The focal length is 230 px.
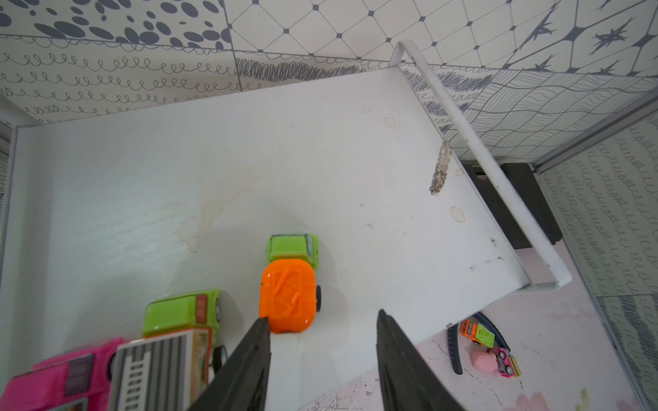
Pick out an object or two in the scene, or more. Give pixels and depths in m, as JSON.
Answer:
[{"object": "pink car", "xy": [60, 373], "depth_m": 0.086}, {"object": "green-and-grey truck", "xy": [182, 312], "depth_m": 0.098}, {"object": "orange-and-green toy car", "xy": [290, 284], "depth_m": 0.102}, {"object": "white shelves", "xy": [320, 160], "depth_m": 0.169}]

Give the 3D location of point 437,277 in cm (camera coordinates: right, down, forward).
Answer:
(7.3, 4.7, 14.9)

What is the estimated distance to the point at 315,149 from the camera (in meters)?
0.173

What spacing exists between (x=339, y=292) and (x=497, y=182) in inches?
4.86

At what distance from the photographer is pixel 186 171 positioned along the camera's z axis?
0.151 meters

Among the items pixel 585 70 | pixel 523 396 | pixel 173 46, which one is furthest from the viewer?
pixel 523 396

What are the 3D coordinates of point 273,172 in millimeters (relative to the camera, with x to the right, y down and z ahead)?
(-35, -18, 160)

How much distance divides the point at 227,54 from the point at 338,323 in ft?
1.093

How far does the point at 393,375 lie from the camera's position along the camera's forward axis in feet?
0.263

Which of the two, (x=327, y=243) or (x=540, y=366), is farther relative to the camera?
(x=540, y=366)

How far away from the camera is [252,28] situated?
11.12 inches

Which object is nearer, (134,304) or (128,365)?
(128,365)

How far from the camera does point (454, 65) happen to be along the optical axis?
1.177 feet

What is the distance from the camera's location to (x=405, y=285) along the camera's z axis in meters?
0.144

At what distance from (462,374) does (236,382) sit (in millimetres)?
532

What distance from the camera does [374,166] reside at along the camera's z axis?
0.175 meters

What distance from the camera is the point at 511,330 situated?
18.76 inches

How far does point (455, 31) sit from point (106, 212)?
0.416 meters
